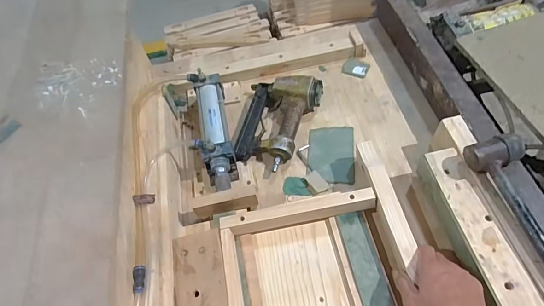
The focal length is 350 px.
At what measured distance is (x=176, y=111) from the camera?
82.9cm

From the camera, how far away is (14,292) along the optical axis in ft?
1.59

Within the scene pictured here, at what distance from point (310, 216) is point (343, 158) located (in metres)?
0.17

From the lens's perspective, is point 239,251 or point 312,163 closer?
point 239,251

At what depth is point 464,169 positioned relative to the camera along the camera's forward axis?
23.80 inches

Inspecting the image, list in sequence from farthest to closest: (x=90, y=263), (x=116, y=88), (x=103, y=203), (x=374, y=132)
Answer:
(x=374, y=132), (x=116, y=88), (x=103, y=203), (x=90, y=263)

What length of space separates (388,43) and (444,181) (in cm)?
44.4

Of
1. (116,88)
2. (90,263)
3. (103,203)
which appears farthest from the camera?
(116,88)

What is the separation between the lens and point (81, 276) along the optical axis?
1.603ft

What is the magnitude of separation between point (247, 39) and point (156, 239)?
53.73 inches

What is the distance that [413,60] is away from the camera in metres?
0.81

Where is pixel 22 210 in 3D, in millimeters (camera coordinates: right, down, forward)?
(-395, 90, 557)

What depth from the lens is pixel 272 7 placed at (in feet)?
6.26

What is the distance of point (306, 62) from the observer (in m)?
0.88

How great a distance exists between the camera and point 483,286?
1.674 ft

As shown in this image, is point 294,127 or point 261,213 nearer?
point 261,213

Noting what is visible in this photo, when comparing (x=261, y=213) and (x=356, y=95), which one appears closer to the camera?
(x=261, y=213)

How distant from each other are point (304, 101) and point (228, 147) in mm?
206

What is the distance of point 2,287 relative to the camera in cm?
49.0

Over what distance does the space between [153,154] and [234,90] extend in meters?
0.27

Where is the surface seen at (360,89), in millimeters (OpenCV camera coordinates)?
(209, -151, 831)

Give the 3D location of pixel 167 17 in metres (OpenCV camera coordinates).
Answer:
(-0.672, -0.874, 2.274)

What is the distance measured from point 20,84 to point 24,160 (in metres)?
0.20
